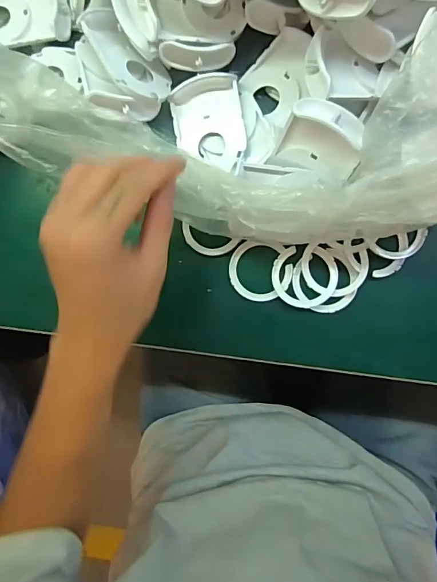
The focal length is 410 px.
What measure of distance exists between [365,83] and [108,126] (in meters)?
0.184

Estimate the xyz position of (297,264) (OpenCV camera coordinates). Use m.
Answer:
(0.064, -0.021, 0.328)

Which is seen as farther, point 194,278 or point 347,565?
point 347,565

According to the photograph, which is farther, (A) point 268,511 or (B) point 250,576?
(A) point 268,511

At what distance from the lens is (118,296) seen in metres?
0.233

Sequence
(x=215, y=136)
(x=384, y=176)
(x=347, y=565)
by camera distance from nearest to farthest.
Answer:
(x=384, y=176) < (x=215, y=136) < (x=347, y=565)

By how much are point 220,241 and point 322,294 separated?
0.304ft

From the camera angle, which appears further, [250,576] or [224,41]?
[250,576]

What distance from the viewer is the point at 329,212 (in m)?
0.249

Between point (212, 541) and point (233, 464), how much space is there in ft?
0.278

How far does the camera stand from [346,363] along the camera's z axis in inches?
12.54

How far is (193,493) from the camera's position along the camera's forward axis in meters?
0.435

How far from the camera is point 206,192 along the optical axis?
279 mm

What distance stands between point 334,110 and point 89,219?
174mm

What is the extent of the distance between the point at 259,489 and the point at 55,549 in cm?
20.1

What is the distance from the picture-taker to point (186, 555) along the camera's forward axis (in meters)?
0.362

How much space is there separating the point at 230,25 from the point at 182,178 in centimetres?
13.7

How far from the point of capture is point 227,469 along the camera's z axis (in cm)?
44.5

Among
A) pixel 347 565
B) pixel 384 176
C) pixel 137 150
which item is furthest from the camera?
pixel 347 565

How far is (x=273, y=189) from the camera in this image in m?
0.271

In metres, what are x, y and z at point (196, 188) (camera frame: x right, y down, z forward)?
(-0.015, -0.071, 0.280)

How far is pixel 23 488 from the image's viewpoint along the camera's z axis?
1.034 ft

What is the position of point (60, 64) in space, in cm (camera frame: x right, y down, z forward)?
(-13.3, -19.0, 34.1)
